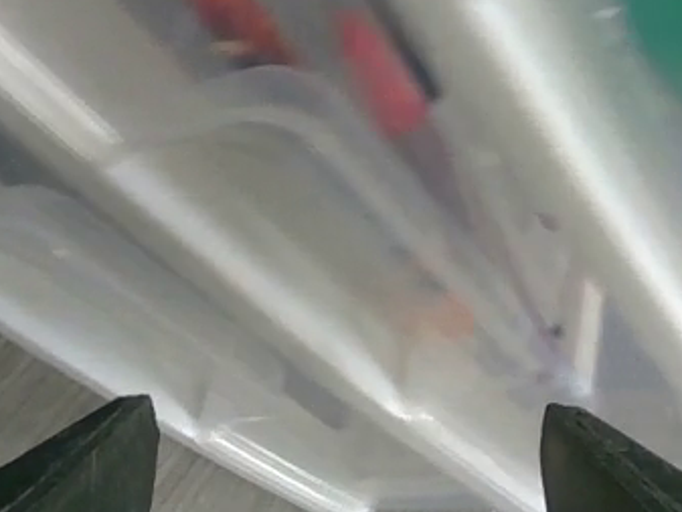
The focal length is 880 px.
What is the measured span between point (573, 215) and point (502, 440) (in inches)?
4.29

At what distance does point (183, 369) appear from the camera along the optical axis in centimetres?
22.8

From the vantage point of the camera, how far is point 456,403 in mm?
195

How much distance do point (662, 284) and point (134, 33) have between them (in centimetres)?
8.7

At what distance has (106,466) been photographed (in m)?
0.120

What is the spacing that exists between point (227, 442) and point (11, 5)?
0.139m

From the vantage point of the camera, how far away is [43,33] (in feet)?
0.411

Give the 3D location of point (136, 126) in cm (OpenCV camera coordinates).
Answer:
(-3.1, -2.0, 13.6)

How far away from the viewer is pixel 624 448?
0.116 m

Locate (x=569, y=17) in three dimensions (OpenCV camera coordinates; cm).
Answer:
(2.7, -2.8, 10.4)

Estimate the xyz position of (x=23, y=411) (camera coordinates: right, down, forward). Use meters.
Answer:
(-0.070, 0.035, 0.193)

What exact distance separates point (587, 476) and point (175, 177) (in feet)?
0.255

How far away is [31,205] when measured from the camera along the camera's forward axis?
20.5 cm

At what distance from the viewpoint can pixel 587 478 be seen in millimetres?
118

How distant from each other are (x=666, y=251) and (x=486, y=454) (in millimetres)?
95

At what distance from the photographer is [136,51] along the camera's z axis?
0.449 ft

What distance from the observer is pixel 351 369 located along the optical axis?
0.567ft
